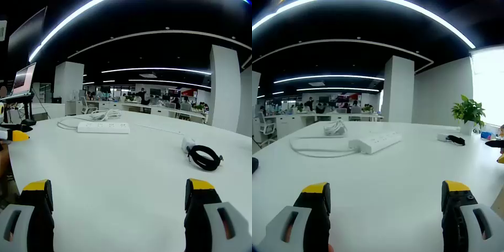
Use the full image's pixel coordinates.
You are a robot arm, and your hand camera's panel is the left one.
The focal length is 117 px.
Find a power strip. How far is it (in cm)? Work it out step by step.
Location: (103, 127)
Edge pixels: (77, 126), (129, 128)
Size in the image = √((129 - 77)² + (128 - 126)²) = 52 px
Physical size ≈ 20.5 cm
Depth = focal length · physical size / size in the image = 117 · 20.5 / 52 = 46.1 cm
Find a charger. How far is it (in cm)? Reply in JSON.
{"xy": [188, 145], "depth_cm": 28.4}
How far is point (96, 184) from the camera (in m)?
0.18
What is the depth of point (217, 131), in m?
0.64
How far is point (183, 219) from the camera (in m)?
0.10
